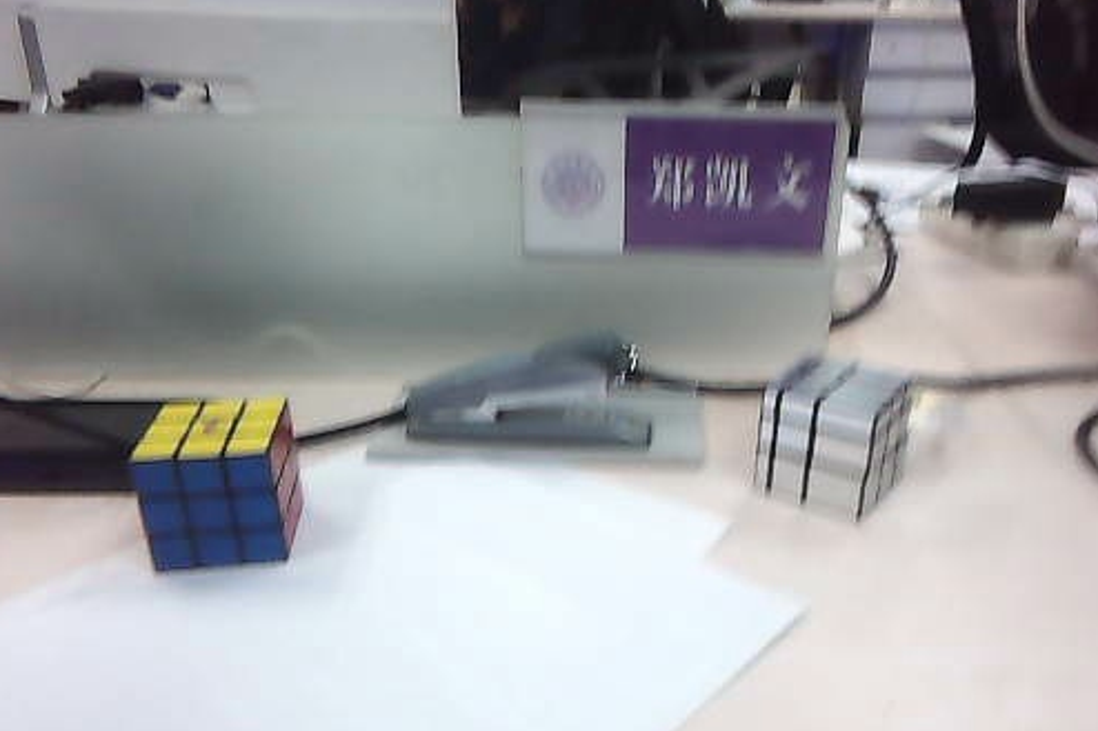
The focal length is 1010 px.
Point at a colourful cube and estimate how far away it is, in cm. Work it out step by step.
Location: (216, 461)
Edge pixels: (209, 401), (224, 565)
Size in pixels = √((224 − 209)² + (565 − 401)²) = 165 px
Actual size ≈ 7.6 cm
Depth = focal length × actual size / size in pixels = 1010 × 7.6 / 165 = 46.5 cm
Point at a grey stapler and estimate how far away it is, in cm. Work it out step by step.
Location: (547, 394)
Edge pixels: (412, 391), (610, 391)
Size in pixels = 610 − 412 = 198 px
Actual size ≈ 10.8 cm
Depth = focal length × actual size / size in pixels = 1010 × 10.8 / 198 = 55.1 cm
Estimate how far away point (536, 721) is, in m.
0.358
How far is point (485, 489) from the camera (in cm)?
50.7
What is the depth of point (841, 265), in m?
0.852
